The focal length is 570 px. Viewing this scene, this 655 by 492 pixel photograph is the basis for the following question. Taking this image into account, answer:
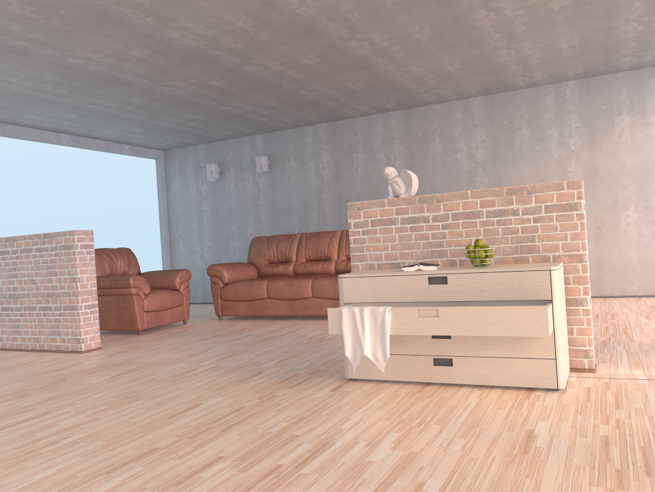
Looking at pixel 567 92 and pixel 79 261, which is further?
pixel 567 92

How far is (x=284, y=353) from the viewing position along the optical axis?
14.0ft

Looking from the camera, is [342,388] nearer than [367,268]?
Yes

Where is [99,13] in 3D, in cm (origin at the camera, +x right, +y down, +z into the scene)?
(-156, -159, 388)

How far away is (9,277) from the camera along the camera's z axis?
525cm

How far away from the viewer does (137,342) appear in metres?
5.29

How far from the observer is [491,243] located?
3321mm

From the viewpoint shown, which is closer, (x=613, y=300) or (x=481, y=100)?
(x=613, y=300)

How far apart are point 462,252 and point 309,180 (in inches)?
188

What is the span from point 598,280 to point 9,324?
6.11m

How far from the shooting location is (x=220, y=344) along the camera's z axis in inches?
190

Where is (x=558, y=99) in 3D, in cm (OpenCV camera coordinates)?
(265, -168, 651)

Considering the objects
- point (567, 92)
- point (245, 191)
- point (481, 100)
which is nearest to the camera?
point (567, 92)

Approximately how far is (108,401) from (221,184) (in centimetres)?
578

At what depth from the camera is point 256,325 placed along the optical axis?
19.4 ft

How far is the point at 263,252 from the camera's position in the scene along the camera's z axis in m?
7.11

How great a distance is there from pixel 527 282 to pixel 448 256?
690mm

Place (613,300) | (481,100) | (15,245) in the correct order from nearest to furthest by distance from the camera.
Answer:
(15,245) → (613,300) → (481,100)

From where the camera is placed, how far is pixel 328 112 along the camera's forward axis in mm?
7209

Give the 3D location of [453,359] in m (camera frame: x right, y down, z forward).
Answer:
(0.66, 0.59, 2.98)

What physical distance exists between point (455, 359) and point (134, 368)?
235 cm

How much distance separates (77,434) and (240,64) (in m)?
3.58

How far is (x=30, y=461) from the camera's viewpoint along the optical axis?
2275 millimetres
